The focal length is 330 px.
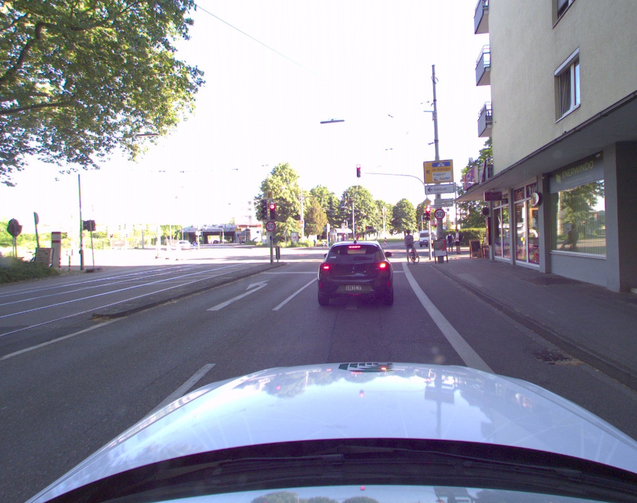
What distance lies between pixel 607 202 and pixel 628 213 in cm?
46

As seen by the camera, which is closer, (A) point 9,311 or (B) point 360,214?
(A) point 9,311

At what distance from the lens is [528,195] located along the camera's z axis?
11.1 m

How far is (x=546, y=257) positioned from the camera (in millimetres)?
9685

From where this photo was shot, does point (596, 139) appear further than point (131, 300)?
No

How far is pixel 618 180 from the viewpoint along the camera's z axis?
6168 mm

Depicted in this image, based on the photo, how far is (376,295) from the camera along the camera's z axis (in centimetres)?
735

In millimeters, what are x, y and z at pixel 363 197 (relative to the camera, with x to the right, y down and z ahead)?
(10607, -12025, 73442)

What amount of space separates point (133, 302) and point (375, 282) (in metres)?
5.46

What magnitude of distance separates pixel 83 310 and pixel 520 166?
1138cm

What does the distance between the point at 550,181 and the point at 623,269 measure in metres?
4.09

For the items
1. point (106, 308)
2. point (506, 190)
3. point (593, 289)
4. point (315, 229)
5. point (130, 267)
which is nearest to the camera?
point (593, 289)

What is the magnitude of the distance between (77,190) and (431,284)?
21.1 metres

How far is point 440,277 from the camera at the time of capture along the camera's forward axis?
11.3 metres

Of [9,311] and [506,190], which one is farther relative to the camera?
[506,190]

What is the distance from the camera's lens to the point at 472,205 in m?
37.8

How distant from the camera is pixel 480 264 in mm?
13697

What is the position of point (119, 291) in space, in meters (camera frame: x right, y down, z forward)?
(-5.90, 1.17, 10.94)

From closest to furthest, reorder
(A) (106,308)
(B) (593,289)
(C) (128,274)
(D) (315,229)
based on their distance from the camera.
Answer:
1. (B) (593,289)
2. (A) (106,308)
3. (C) (128,274)
4. (D) (315,229)

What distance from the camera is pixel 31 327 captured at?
6.60 m

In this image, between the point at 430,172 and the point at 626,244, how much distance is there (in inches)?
446

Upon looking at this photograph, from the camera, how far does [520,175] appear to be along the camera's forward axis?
9.89 meters

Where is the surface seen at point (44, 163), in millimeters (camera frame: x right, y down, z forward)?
(-18700, -6115, 25423)
